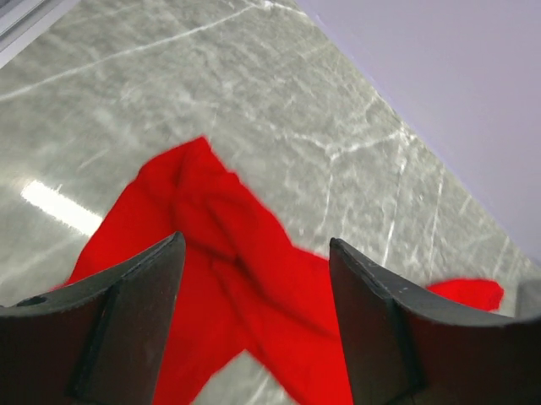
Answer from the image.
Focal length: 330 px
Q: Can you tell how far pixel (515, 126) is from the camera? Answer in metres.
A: about 0.47 metres
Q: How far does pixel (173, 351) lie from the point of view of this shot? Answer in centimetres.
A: about 30 centimetres
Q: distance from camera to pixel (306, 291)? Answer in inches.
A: about 13 inches
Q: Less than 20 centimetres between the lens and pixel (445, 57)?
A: no
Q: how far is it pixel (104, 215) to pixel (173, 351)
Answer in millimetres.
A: about 140 millimetres
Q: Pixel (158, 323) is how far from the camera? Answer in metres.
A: about 0.12 metres
